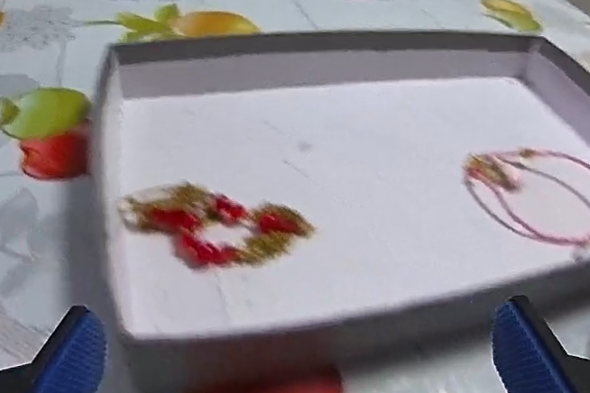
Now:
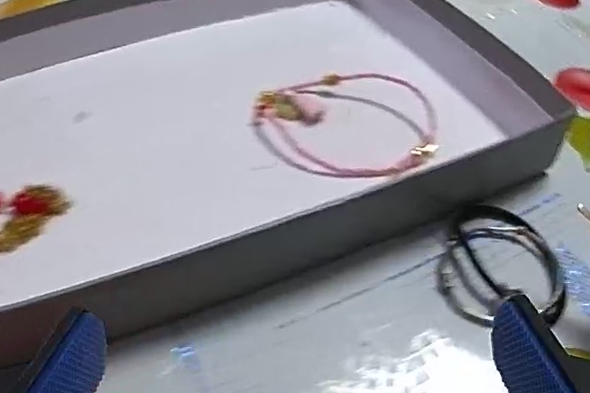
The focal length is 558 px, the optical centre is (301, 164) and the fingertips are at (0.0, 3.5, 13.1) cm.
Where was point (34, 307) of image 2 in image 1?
[315, 327]
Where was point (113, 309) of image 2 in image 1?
[374, 333]
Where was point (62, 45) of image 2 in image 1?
[272, 73]
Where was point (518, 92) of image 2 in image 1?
out of view
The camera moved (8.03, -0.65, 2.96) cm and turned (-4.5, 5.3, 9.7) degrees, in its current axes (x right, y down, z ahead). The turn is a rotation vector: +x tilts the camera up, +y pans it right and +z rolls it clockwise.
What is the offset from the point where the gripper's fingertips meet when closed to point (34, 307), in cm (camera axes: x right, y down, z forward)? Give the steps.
Match in image 1: (315, 327)
Lens distortion: too large to triangulate
Depth by eye ≈ 14.2 cm
Right of the camera ≈ -7.6 cm
Down from the camera ≈ 4.1 cm
Offset = (right, down, depth) - fingertips = (-7.6, 4.1, 14.2) - (0.0, 3.5, 13.1) = (-7.6, 0.6, 1.1) cm
Is that point where the fingertips would close? no
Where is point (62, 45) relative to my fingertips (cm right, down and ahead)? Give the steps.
Match in image 1: (272, 73)
Lens distortion: too large to triangulate
Depth by eye ≈ 28.7 cm
Right of the camera ≈ -13.4 cm
Down from the camera ≈ -6.7 cm
Offset = (right, down, depth) - fingertips = (-13.4, -6.7, 28.7) - (0.0, 3.5, 13.1) = (-13.4, -10.2, 15.6) cm
Is that point where the fingertips would close? no
